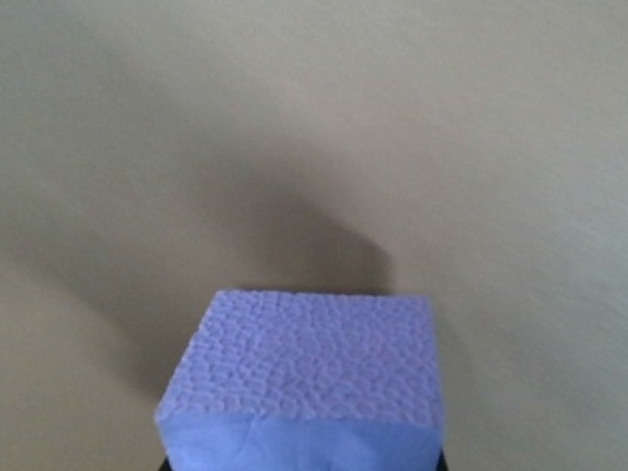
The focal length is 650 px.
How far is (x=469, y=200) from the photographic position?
19.0 centimetres

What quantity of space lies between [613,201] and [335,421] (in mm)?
114

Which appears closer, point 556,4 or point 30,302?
point 556,4

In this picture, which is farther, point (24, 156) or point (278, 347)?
point (24, 156)

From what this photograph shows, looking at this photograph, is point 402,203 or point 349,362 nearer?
point 349,362

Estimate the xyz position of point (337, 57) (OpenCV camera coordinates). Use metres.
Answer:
(0.007, -0.049, 0.182)

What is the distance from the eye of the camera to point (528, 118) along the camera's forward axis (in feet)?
0.598

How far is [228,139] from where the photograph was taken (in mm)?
191

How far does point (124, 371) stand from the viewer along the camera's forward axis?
0.214 m

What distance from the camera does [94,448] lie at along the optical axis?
22.4cm

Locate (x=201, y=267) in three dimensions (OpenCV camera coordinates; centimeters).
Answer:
(-3.4, 1.0, 20.2)

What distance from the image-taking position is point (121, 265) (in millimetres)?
204

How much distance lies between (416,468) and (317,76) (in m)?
0.109

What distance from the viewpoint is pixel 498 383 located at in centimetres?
20.6

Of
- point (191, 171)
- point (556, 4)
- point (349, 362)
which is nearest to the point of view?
point (349, 362)

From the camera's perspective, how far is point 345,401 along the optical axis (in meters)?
0.131

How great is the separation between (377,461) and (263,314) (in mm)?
52

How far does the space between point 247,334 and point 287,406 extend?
3.1cm

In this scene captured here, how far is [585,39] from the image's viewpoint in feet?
0.575

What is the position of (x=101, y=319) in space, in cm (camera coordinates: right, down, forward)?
(-6.7, 2.7, 21.0)

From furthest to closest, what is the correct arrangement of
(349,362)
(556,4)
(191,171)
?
(191,171), (556,4), (349,362)

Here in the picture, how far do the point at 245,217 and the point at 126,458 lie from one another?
97 millimetres

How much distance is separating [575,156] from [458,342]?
0.220 ft
